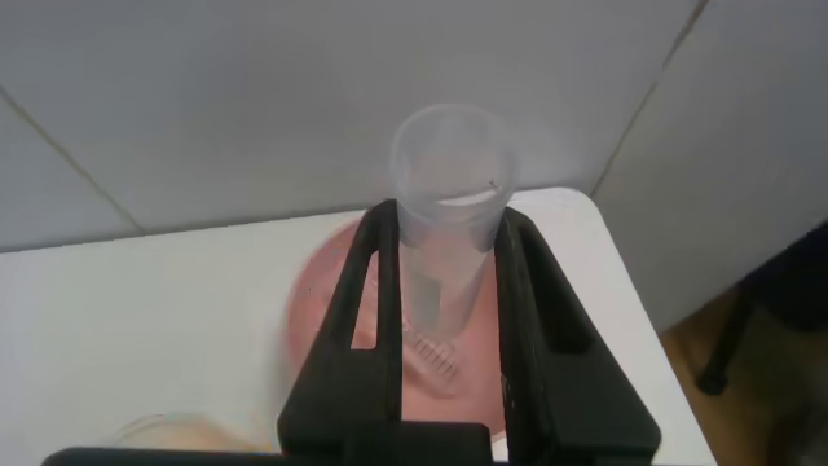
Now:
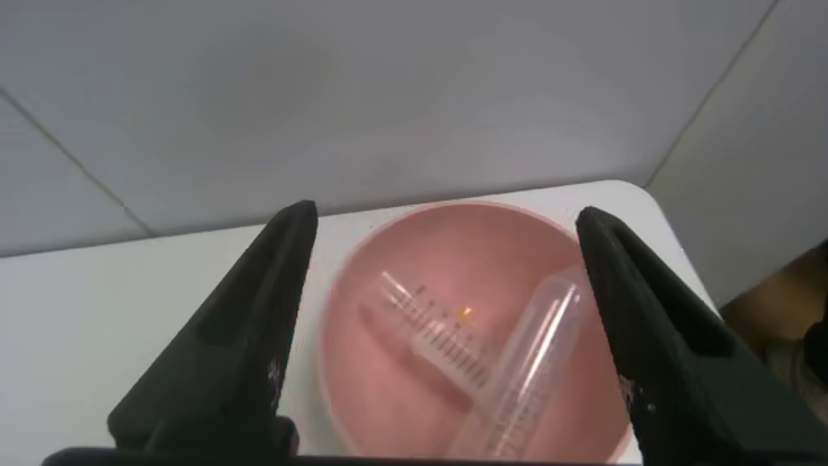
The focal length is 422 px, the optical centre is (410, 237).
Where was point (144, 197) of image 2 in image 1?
[132, 199]
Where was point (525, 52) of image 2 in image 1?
[467, 77]
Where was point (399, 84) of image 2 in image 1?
[357, 104]
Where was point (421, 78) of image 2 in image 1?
[376, 98]
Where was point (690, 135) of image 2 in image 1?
[626, 149]
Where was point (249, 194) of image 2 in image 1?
[228, 197]
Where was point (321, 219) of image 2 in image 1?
[292, 220]
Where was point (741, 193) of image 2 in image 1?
[685, 201]
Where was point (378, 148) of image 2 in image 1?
[343, 158]
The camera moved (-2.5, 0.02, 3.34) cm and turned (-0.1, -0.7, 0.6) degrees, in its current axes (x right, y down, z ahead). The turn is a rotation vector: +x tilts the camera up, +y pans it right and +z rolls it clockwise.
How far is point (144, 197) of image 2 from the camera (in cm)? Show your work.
Match in image 1: (132, 199)
Lens distortion: small
With the camera's turn undone = (132, 199) rotated by (0.1, 0.7, -0.6) degrees = (139, 201)
Shift in x = 139 − 144 = -5 px, too small to triangulate
Depth by eye ≈ 28.3 cm
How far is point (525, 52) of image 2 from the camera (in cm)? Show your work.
Match in image 1: (467, 77)
Lens distortion: small
With the camera's turn undone = (467, 77) rotated by (0.1, 0.7, -0.6) degrees = (471, 75)
Shift in x = 471 − 525 = -54 px
Pixels from centre = 471 − 410 = 61 px
Depth = (focal length × move right − pixels from centre × move ahead) ÷ shift = (422 × (-2.5) − 61 × 3.34) ÷ (-54) = (-1055 − 203.74) ÷ (-54) = -1258.74 ÷ (-54) = 23.3 cm
